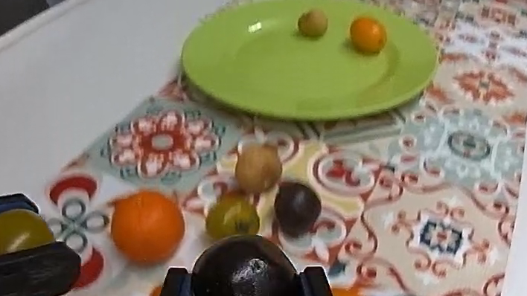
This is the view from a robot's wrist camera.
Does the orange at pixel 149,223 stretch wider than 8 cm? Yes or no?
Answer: No
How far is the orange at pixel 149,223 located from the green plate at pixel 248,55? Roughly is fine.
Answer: 22 cm
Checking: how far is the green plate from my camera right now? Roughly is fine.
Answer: 41 cm
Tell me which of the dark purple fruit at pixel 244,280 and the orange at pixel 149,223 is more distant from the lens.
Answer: The orange
